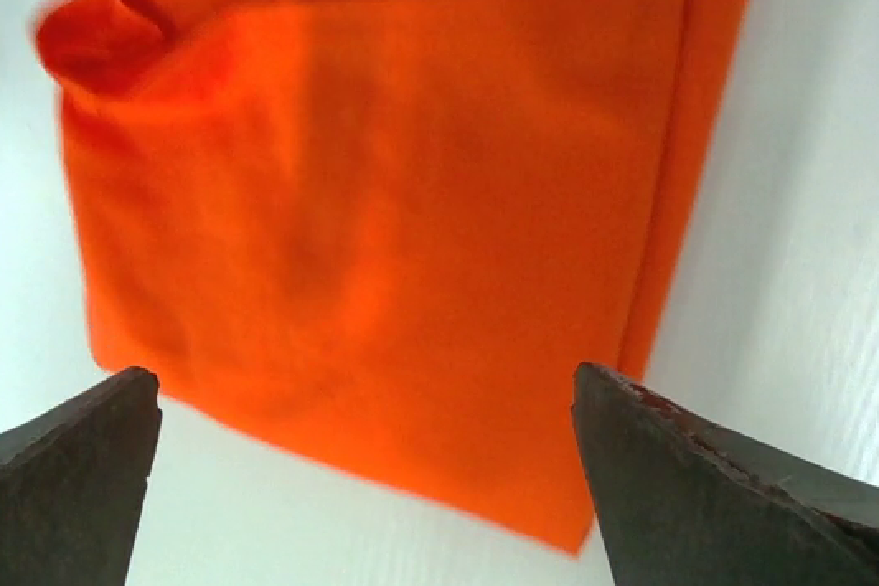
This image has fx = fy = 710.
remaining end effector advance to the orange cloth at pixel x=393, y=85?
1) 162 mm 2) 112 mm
2)
